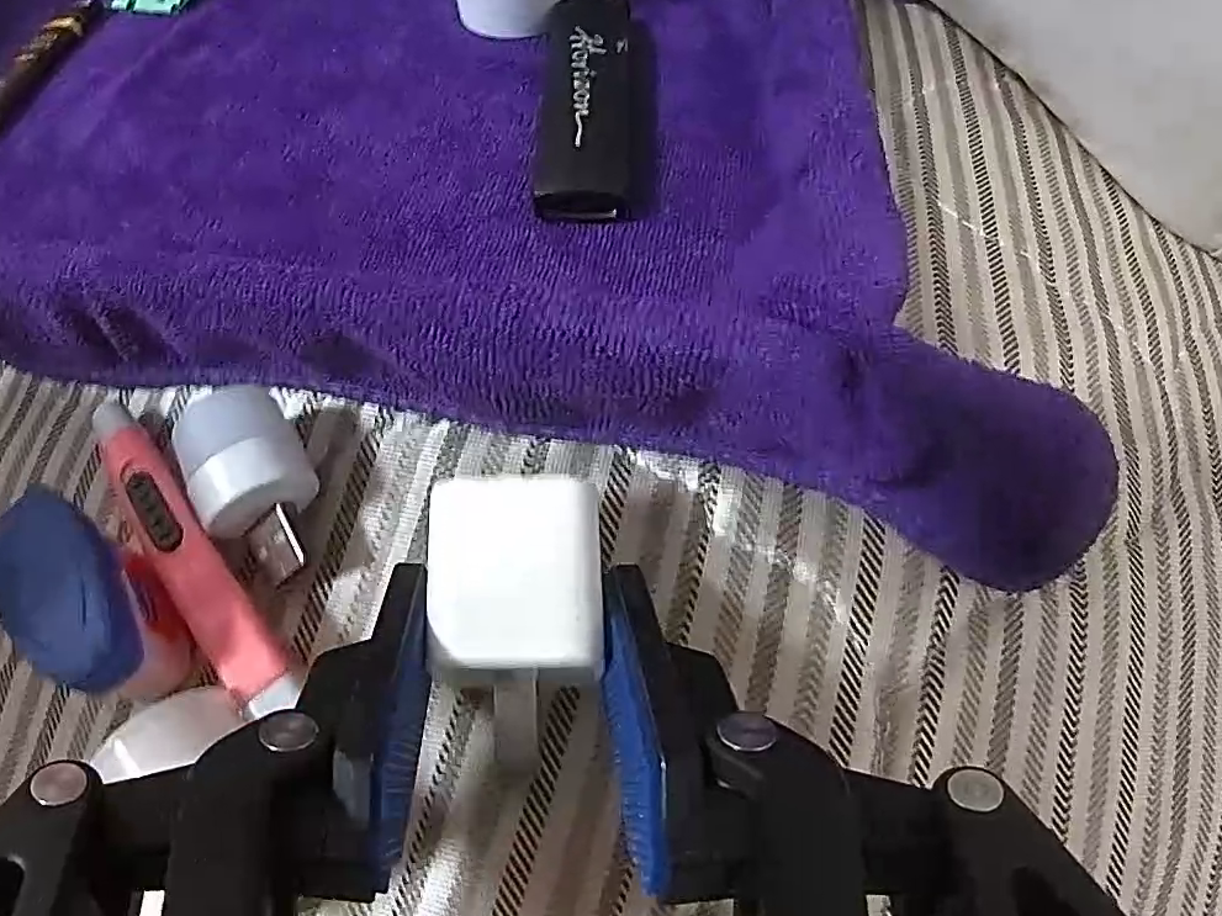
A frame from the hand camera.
If a crop box centered on the black lighter were slid until it was centered on the white USB lamp, would it slide left or right?
Left
For a time-of-flight sensor at the lens, would the white charger plug or the black lighter return its echo earlier? Answer the white charger plug or the black lighter.
The white charger plug
From which side should air be blown at the blue-lidded pink pot at (69, 586) to move it away from the photo's middle, left or right?
Right
Spin the picture half a turn in its own plane. Which side of the white USB lamp is the black lighter on then, left or right?
Left
